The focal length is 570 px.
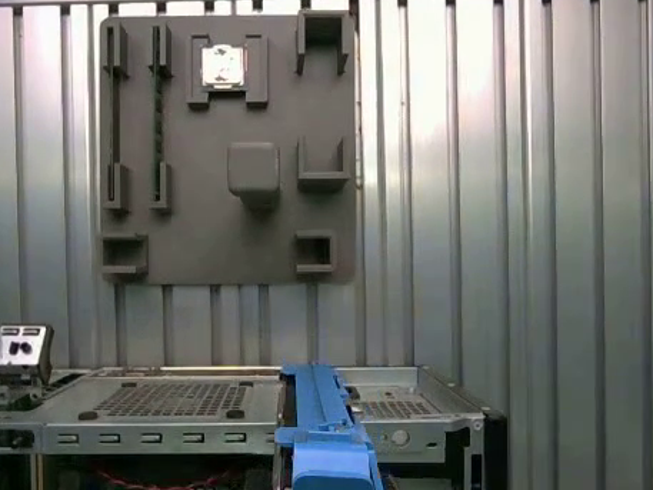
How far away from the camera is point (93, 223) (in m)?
0.457

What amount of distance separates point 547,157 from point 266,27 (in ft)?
0.837

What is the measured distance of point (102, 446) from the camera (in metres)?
0.281

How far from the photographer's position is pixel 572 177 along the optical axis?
0.487m

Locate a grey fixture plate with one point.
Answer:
[229,145]

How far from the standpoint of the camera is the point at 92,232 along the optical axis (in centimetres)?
45.6

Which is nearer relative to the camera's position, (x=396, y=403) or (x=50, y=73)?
(x=396, y=403)

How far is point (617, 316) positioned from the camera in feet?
1.586

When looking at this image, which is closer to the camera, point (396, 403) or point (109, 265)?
point (396, 403)

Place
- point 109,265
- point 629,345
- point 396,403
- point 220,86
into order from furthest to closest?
point 629,345
point 220,86
point 109,265
point 396,403

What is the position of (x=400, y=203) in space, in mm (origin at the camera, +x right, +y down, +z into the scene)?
(61, -34, 476)

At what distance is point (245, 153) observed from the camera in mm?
321

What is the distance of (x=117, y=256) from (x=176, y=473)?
7.53 inches

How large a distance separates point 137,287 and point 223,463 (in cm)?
20.3

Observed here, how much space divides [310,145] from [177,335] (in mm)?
189

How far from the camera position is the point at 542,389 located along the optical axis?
0.476 meters

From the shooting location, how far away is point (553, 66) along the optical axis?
0.491 m

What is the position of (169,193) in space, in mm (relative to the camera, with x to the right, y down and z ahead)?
(-125, -41, 443)
